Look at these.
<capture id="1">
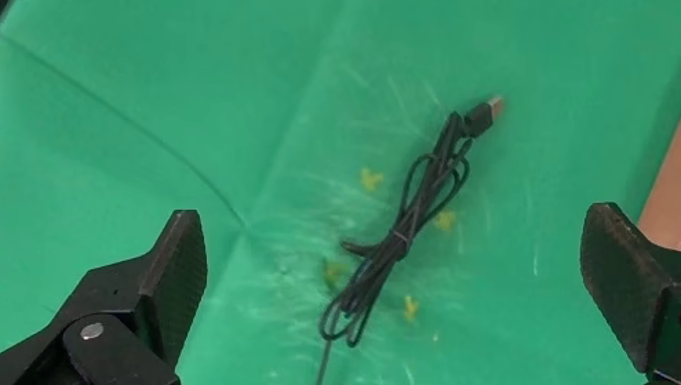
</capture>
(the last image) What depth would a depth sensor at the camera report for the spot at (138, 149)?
34.0 cm
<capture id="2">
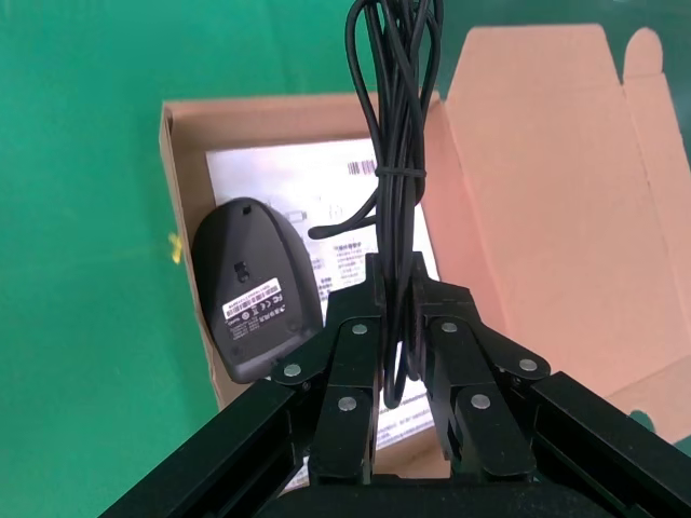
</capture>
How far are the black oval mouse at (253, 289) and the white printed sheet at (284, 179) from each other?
9.0 cm
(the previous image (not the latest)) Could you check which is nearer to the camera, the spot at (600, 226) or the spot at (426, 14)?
the spot at (600, 226)
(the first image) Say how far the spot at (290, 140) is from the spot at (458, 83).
11.4 cm
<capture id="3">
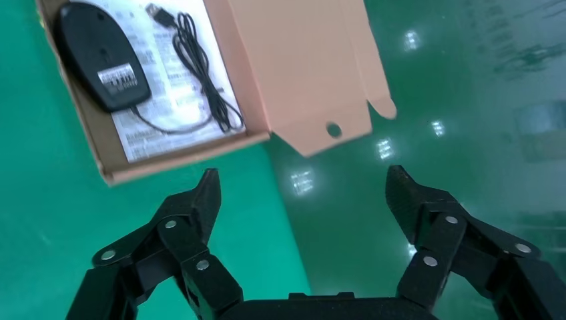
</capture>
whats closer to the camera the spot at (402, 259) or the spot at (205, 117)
the spot at (205, 117)
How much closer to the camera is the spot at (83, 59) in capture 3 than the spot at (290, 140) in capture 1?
8.1 cm
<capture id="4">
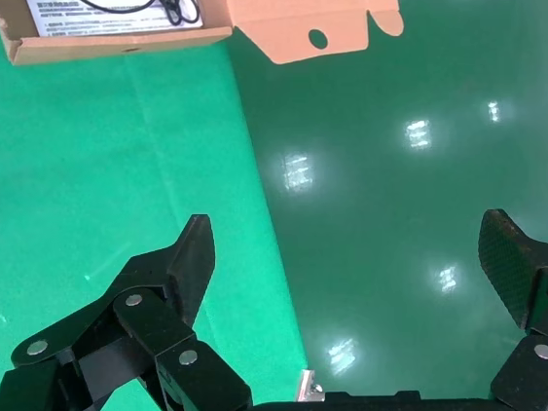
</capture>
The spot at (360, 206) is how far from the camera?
58.0 cm
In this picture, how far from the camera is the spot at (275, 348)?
50.7 cm
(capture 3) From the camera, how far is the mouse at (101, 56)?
28.8 cm
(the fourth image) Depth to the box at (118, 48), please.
37.4 cm
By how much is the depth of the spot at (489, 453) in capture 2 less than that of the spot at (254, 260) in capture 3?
30.6 cm
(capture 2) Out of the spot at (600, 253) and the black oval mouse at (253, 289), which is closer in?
the black oval mouse at (253, 289)
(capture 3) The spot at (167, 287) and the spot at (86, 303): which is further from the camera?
the spot at (167, 287)
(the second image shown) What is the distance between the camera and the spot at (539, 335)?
31.1 cm
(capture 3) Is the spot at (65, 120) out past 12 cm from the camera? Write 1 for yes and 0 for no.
1
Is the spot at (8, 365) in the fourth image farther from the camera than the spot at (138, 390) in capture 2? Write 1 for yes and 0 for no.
1
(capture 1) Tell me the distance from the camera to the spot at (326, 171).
36.5 cm
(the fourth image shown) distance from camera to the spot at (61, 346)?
9.3 cm
